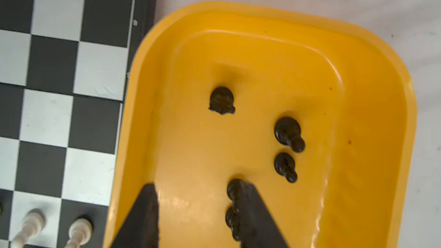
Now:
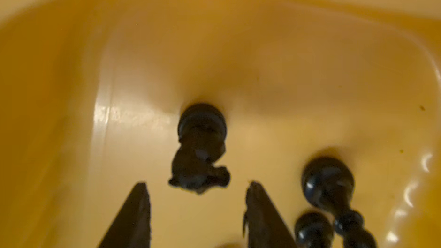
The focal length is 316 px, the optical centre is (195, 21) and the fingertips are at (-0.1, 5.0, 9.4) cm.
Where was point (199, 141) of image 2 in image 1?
[221, 95]
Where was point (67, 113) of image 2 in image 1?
[159, 92]
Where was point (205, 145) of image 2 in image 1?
[224, 96]
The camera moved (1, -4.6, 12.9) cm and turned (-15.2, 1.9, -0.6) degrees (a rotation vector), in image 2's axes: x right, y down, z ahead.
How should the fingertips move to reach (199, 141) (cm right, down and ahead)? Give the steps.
Match in image 1: (221, 95)
Lens distortion: small
Without the rotation = (221, 95) rotated by (15.2, -1.9, 0.6) degrees = (210, 10)
Disparity in y = 10 − 141 = -131 px
Pixels from centre = 10 − 21 = -11 px
Depth = (focal length × move down − pixels from centre × move ahead) ÷ disparity = (316 × (-4.6) − (-11) × 12.9) ÷ (-131) = (-1453.6 − (-141.9)) ÷ (-131) = -1311.7 ÷ (-131) = 10.0 cm
Right of the camera ≈ 0.1 cm
Down from the camera ≈ 3.6 cm
Offset = (right, down, depth) − fingertips = (0.1, 3.6, 10.0) − (-0.1, 5.0, 9.4) = (0.2, -1.4, 0.6) cm
Would closing now pinch that exact spot? maybe
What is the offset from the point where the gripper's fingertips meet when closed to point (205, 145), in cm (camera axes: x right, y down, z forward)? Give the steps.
Match in image 1: (224, 96)
Lens distortion: small
Without the rotation = (224, 96) rotated by (15.2, -1.9, 0.6) degrees = (212, 11)
Disparity in y = 11 − 145 = -134 px
Pixels from centre = 11 − 21 = -10 px
Depth = (focal length × move down − pixels from centre × move ahead) ÷ disparity = (316 × (-4.6) − (-10) × 12.9) ÷ (-134) = (-1453.6 − (-129)) ÷ (-134) = -1324.6 ÷ (-134) = 9.9 cm
Right of the camera ≈ 0.3 cm
Down from the camera ≈ 3.6 cm
Offset = (right, down, depth) − fingertips = (0.3, 3.6, 9.9) − (-0.1, 5.0, 9.4) = (0.4, -1.4, 0.5) cm
Would closing now pinch that exact spot? maybe
